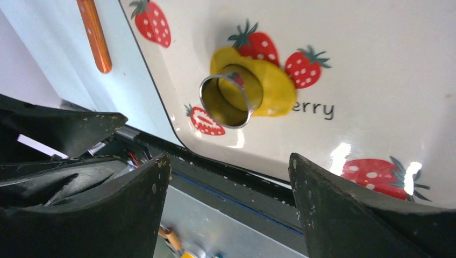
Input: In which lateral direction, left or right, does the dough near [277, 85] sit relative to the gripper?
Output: right
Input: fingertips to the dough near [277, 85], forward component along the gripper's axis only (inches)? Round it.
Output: 4 in
